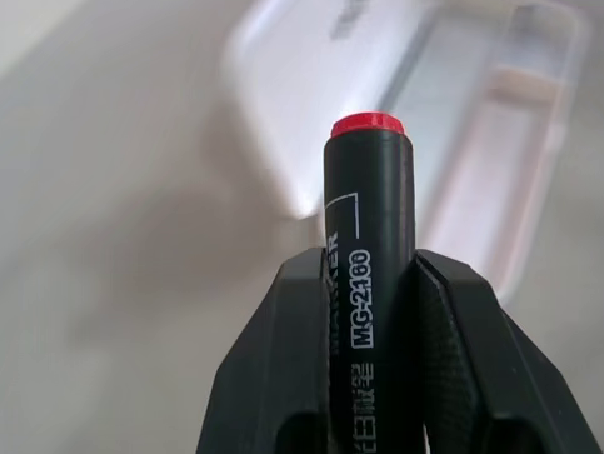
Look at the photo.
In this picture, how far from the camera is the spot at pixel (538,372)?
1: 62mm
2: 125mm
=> 1: 62mm
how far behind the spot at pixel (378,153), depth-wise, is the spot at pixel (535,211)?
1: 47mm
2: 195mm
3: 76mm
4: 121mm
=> 4: 121mm
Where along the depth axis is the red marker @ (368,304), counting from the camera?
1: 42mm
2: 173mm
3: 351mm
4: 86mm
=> 4: 86mm
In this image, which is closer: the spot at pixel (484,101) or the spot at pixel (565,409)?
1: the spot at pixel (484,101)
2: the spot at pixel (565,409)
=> 2: the spot at pixel (565,409)
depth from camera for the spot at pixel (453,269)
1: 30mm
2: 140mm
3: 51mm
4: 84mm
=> 4: 84mm
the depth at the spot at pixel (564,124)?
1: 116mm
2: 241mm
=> 2: 241mm
